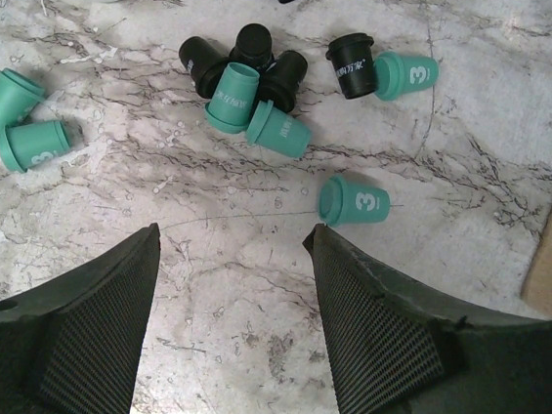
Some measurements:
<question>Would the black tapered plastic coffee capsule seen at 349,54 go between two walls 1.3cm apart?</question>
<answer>no</answer>
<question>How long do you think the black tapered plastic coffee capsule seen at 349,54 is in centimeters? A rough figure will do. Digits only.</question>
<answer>5</answer>
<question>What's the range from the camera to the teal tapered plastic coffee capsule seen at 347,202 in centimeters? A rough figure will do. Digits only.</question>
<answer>26</answer>
